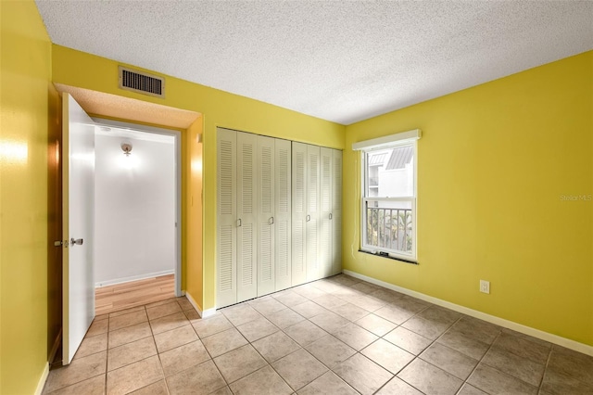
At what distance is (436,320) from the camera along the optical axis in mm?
2564

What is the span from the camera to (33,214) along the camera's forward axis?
1.57 m

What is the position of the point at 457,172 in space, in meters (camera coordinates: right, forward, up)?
(1.83, 2.78, 0.28)

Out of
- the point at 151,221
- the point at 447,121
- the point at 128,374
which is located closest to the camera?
the point at 128,374

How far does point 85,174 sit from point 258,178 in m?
1.71

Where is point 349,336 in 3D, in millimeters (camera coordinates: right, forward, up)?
(499, 2293, -1298)

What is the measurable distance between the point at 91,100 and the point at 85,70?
309mm

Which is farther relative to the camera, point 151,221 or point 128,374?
point 151,221

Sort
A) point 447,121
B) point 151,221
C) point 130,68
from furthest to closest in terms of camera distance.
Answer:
point 151,221 → point 447,121 → point 130,68

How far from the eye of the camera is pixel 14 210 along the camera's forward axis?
4.19ft

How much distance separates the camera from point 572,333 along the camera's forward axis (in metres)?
2.08

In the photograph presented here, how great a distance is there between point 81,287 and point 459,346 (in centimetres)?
333

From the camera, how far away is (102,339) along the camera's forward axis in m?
2.22

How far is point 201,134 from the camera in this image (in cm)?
270

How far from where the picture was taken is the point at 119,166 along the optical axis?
12.6ft

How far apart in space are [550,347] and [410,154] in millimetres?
2292

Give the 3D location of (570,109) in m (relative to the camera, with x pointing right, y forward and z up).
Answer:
(2.34, 2.09, 0.75)

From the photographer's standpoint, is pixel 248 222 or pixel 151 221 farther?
pixel 151 221

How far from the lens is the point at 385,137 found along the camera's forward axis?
11.1ft

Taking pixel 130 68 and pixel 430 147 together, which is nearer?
pixel 130 68

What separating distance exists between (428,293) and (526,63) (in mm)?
2561

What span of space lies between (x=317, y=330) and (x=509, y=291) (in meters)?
1.93

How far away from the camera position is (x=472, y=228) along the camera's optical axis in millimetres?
2668
